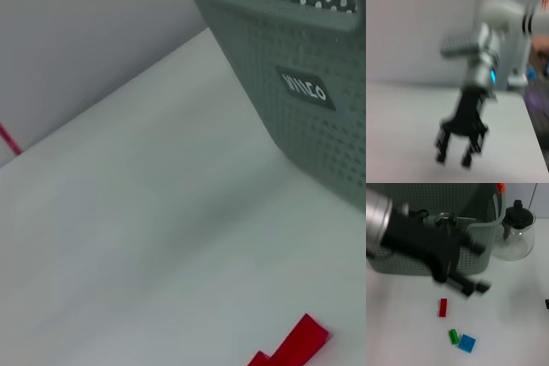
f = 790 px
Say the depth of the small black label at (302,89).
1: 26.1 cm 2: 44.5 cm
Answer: 2
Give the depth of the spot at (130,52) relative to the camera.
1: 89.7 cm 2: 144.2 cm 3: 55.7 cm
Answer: 1
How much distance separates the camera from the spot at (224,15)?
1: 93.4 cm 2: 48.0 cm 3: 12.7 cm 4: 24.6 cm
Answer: 2
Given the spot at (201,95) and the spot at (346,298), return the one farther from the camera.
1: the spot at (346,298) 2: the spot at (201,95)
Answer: 2
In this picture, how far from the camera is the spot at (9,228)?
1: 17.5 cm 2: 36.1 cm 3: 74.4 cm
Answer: 3
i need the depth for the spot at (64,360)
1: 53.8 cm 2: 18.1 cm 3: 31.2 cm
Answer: 1
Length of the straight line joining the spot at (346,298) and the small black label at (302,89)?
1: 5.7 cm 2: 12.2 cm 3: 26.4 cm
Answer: 2
